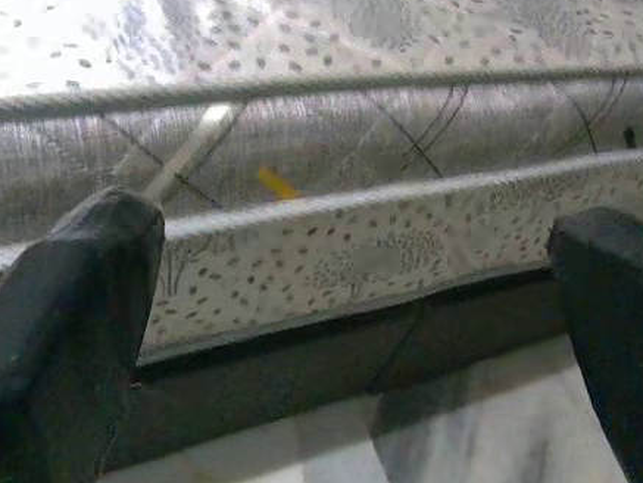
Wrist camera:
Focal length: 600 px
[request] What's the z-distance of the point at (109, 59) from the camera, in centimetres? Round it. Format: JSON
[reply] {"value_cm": 32}
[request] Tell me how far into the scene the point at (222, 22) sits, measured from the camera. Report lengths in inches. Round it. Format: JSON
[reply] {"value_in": 14}
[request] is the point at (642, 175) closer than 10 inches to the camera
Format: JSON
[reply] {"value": false}
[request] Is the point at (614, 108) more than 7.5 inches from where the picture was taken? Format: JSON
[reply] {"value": true}
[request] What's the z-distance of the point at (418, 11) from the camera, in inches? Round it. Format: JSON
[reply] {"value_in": 17}
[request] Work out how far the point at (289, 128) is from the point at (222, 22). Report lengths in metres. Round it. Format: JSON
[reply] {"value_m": 0.09}
